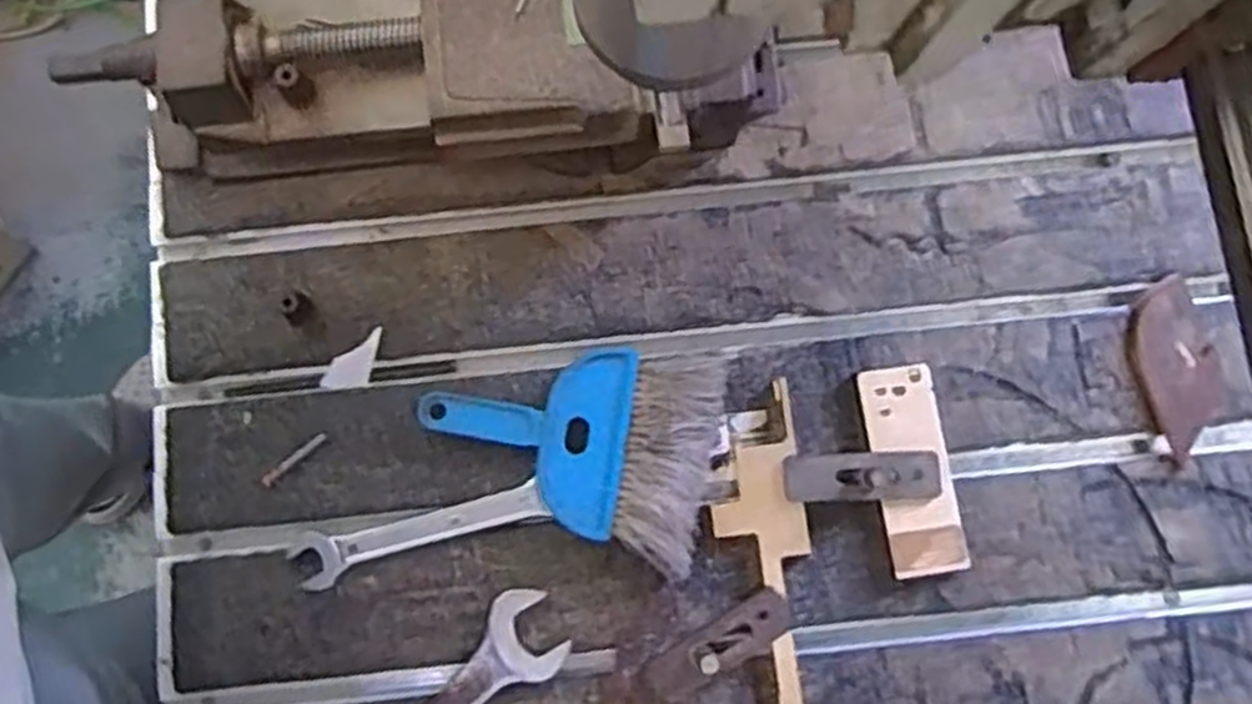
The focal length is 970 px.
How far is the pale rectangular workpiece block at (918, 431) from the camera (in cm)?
62.3
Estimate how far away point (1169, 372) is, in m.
0.637
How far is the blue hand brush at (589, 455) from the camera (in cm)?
62.5
